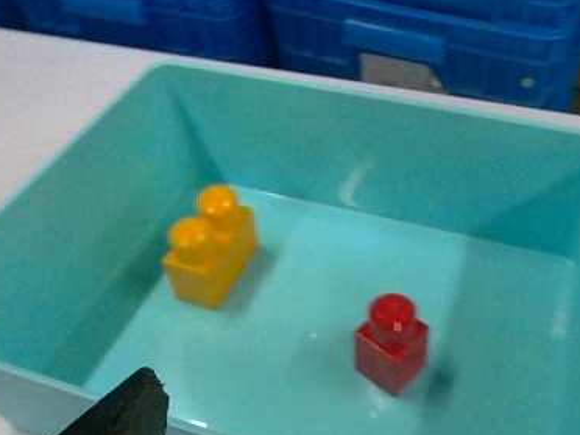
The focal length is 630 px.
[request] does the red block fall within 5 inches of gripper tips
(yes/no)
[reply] No.
